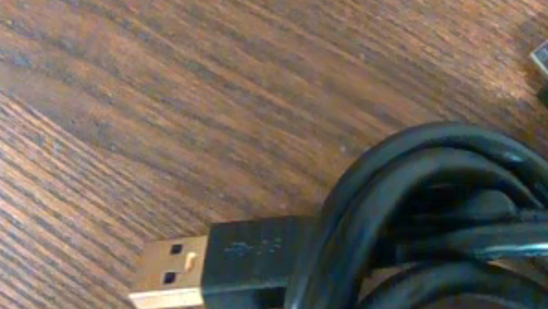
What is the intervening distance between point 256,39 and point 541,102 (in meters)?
0.06

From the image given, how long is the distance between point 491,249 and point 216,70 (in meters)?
0.06

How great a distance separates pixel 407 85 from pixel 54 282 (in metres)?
0.08

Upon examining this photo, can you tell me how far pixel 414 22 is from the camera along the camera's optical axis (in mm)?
122

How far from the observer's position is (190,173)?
118 mm

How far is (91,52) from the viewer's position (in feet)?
0.40

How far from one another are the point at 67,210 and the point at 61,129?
1.6cm

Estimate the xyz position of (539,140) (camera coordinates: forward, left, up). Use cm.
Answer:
(12.0, -5.5, 0.3)

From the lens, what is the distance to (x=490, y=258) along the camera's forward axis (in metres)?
0.09

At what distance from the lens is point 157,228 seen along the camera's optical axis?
11.7cm

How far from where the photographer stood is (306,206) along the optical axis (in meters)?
0.12

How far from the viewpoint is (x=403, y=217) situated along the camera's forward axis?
0.322 feet

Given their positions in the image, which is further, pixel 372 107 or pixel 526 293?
pixel 372 107

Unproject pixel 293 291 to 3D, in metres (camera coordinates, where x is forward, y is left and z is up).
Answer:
(0.084, -0.003, -0.019)

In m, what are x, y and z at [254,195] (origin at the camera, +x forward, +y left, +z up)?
(0.118, 0.003, -0.008)

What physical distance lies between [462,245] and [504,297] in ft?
0.04

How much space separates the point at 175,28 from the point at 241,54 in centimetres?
1.4

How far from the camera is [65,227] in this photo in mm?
117

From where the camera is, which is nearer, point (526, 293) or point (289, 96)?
point (526, 293)

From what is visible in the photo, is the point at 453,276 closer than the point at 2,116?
Yes

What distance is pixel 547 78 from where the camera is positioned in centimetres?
12.0
